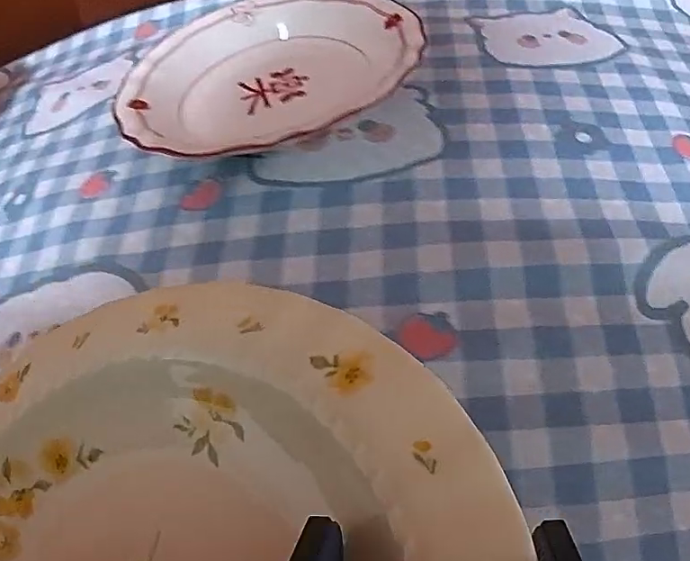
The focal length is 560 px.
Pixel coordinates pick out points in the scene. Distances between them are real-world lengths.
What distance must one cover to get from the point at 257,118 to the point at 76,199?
0.381 ft

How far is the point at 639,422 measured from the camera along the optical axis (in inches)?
7.20

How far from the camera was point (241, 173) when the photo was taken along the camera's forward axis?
0.948 ft

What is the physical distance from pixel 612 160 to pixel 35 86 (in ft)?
1.464

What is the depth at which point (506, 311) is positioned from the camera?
0.717ft

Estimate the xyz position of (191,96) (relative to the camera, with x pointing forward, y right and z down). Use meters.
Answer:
(0.329, -0.098, -0.118)

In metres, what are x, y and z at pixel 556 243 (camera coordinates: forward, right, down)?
(0.235, 0.093, -0.019)

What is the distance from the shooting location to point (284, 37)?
13.90 inches

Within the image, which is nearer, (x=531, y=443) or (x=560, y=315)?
(x=531, y=443)

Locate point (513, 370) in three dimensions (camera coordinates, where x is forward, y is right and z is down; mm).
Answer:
(203, 64, 34)

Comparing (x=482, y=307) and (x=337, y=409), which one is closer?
(x=337, y=409)

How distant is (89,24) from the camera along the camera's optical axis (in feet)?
1.472

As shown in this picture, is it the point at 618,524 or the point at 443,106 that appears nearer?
the point at 618,524

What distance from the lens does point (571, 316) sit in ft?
0.700

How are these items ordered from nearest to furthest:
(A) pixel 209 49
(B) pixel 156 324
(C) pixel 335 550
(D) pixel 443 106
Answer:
(C) pixel 335 550 < (B) pixel 156 324 < (D) pixel 443 106 < (A) pixel 209 49

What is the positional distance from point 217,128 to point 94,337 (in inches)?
7.03

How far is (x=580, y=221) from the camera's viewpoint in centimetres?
24.2

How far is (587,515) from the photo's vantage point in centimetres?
16.7

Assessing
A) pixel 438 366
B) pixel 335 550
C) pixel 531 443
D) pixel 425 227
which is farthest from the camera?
pixel 425 227

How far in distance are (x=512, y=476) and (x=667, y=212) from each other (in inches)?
6.20

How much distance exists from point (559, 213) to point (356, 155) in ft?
0.348

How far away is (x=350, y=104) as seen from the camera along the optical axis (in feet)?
0.880

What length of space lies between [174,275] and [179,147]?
2.51 inches
